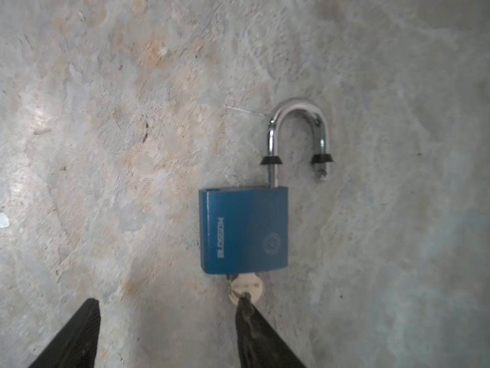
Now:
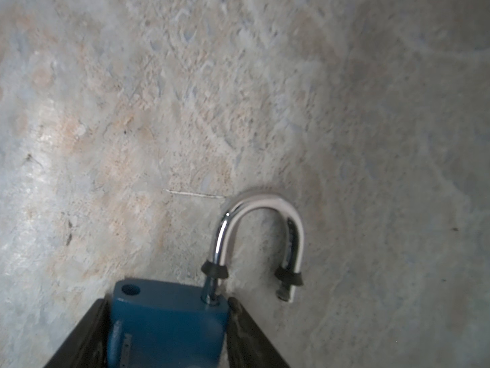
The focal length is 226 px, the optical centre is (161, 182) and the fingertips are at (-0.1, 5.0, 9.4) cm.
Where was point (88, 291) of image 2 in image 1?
[155, 182]
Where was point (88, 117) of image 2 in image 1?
[169, 41]
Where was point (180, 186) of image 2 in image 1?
[233, 102]
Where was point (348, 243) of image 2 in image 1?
[349, 159]
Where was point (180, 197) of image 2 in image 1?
[233, 111]
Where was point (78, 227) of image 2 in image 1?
[153, 128]
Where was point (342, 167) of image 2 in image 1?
[347, 100]
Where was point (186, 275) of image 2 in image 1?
[232, 174]
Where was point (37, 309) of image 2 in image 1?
[112, 195]
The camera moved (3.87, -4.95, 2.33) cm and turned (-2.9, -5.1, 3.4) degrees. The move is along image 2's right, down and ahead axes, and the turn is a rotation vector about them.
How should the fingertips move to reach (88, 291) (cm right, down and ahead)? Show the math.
In image 1: (155, 182)
Lens distortion: small
Without the rotation = (155, 182) rotated by (2.9, 5.1, -3.4) degrees = (175, 170)
Parallax in y = 170 - 291 = -121 px
Pixels from centre = 170 - 182 = -12 px
Depth = (focal length * move down - pixels from centre * move ahead) / parallax = (226 * (-4.95) - (-12) * 2.33) / (-121) = (-1118.7 - (-27.96)) / (-121) = -1090.74 / (-121) = 9.0 cm
Right of the camera ≈ -2.9 cm
Down from the camera ≈ 4.0 cm
From the fingertips = (right, down, depth) - fingertips = (-2.9, 4.0, 9.0) - (-0.1, 5.0, 9.4) = (-2.8, -1.0, -0.4) cm
Is that point where the fingertips would close? maybe
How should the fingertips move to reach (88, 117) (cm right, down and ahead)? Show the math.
In image 1: (169, 41)
Lens distortion: small
Without the rotation = (169, 41) rotated by (2.9, 5.1, -3.4) degrees = (181, 23)
Parallax in y = 23 - 117 = -94 px
Pixels from centre = 23 - 182 = -159 px
Depth = (focal length * move down - pixels from centre * move ahead) / parallax = (226 * (-4.95) - (-159) * 2.33) / (-94) = (-1118.7 - (-370.47)) / (-94) = -748.23 / (-94) = 8.0 cm
Right of the camera = (x - centre x) * depth / focal length = (88 - 161) * 8.0 / 226 = -2.6 cm
Down from the camera = (y - centre y) * depth / focal length = (117 - 182) * 8.0 / 226 = -2.3 cm
From the fingertips = (right, down, depth) - fingertips = (-2.6, -2.3, 8.0) - (-0.1, 5.0, 9.4) = (-2.5, -7.3, -1.4) cm
Is that point where the fingertips would close? no
